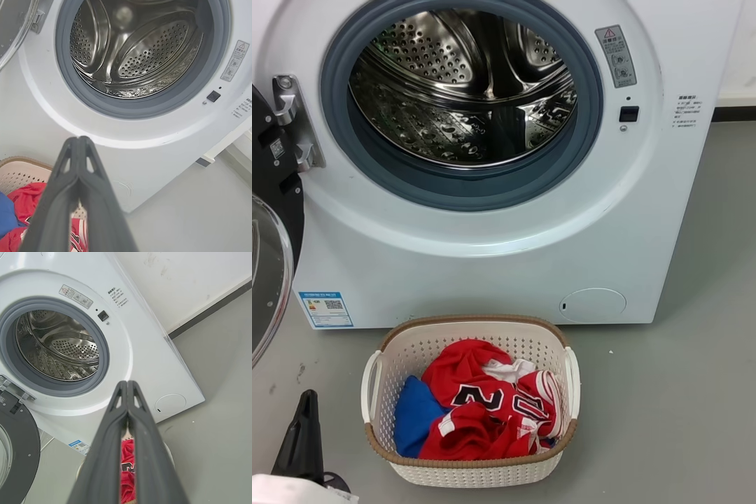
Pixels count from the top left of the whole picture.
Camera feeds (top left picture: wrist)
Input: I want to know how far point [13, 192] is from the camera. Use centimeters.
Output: 52.8 centimeters
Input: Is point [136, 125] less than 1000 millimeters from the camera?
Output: Yep
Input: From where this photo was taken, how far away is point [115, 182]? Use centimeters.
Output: 65.4 centimeters
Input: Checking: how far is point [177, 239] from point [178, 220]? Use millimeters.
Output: 98 millimeters
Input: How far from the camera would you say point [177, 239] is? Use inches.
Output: 33.8 inches
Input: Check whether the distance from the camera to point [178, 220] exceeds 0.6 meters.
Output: Yep
